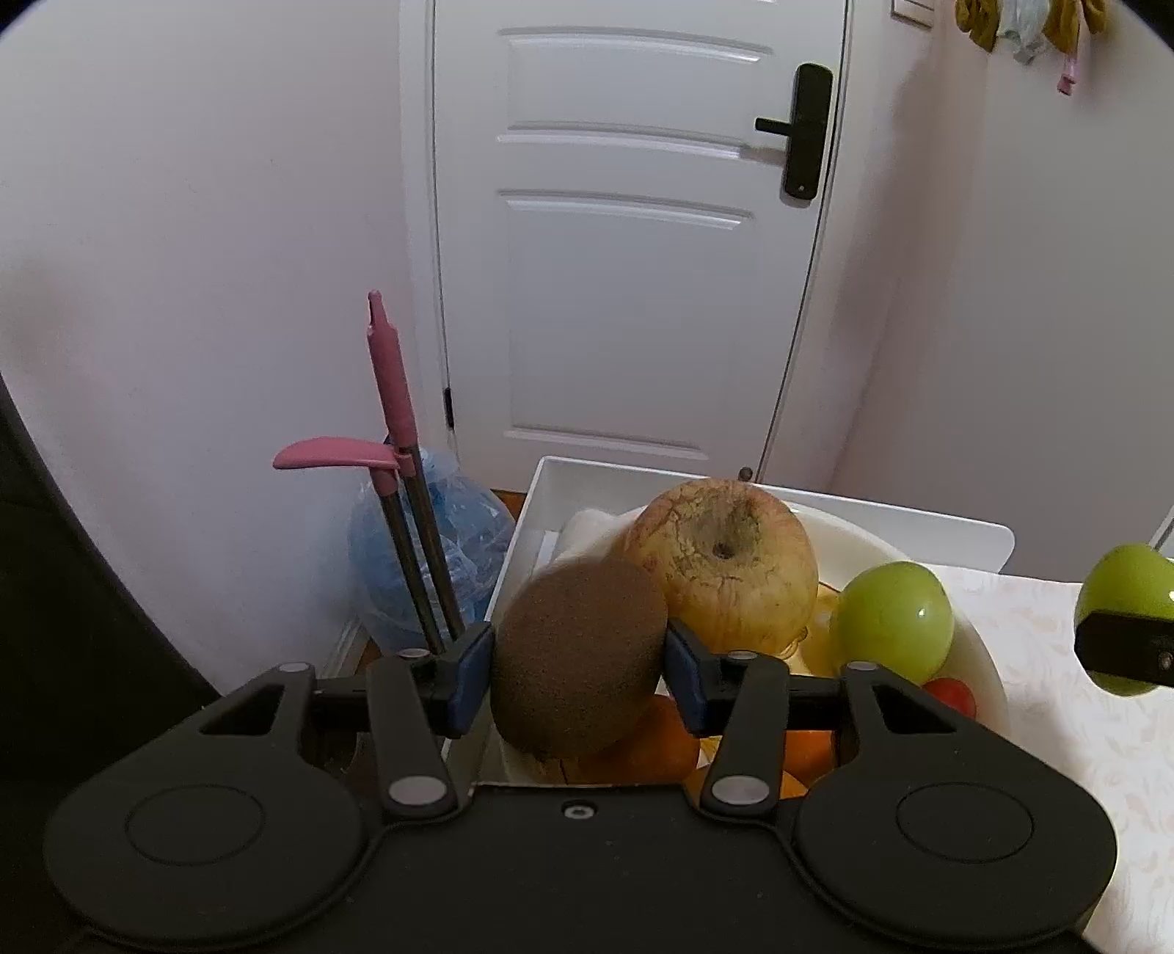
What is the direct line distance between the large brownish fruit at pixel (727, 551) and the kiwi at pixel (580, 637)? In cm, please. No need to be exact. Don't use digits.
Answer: Seven centimetres
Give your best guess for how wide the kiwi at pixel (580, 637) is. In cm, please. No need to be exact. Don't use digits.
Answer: Four centimetres
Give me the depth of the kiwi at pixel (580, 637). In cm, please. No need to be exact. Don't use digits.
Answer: Thirteen centimetres
